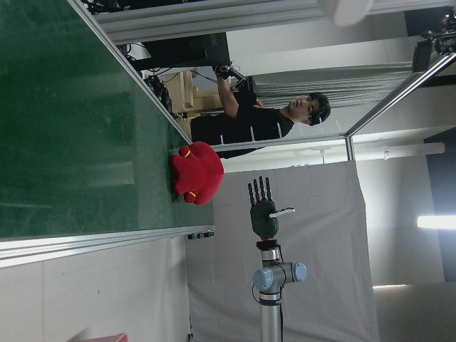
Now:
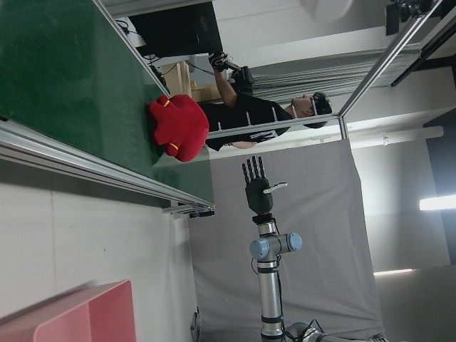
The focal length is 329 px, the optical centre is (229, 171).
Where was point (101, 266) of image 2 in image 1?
[94, 310]
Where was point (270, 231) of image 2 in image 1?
[274, 257]
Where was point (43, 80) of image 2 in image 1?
[36, 163]
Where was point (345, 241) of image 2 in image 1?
[347, 267]
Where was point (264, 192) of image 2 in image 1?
[270, 215]
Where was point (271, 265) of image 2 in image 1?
[275, 297]
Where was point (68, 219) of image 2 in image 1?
[60, 265]
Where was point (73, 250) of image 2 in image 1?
[64, 300]
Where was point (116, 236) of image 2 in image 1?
[112, 272]
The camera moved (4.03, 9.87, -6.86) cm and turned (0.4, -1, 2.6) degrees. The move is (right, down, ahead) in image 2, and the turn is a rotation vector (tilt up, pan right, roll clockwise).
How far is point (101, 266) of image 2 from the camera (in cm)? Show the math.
Same point in image 1: (94, 310)
Lens distortion: small
With the camera's turn undone = (94, 310) rotated by (-0.4, 1, -2.6) degrees = (107, 318)
Disparity in y = 318 - 266 = 52 px
Pixels from centre = 318 - 171 = 147 px
Depth = (focal length · move down - pixels from centre · move ahead) / disparity = (329 · 9.87 - 147 · (-6.86)) / 52 = (3247.23 - (-1008.42)) / 52 = 4255.65 / 52 = 81.8 cm
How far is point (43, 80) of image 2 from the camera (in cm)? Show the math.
Same point in image 1: (36, 163)
Lens distortion: small
With the camera's turn undone = (36, 163) rotated by (-0.4, 1, -2.6) degrees = (44, 174)
Disparity in y = 174 - 80 = 94 px
Pixels from centre = 174 - 171 = 3 px
Depth = (focal length · move down - pixels from centre · move ahead) / disparity = (329 · 9.87 - 3 · (-6.86)) / 94 = (3247.23 - (-20.58)) / 94 = 3267.81 / 94 = 34.8 cm
